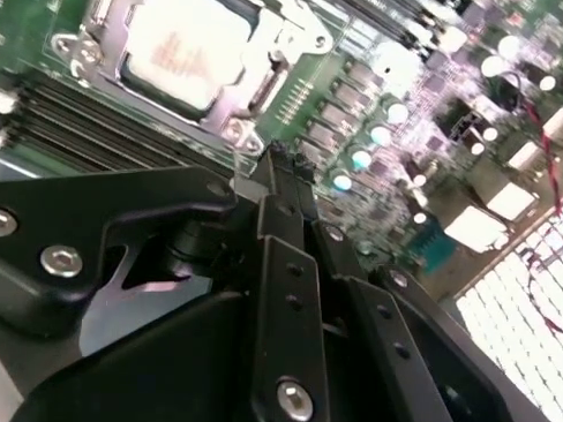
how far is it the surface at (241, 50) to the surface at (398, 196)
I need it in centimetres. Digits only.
10.7
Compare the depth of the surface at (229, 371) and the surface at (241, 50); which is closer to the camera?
surface at (229, 371)
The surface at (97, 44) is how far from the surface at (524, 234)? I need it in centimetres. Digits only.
19.9
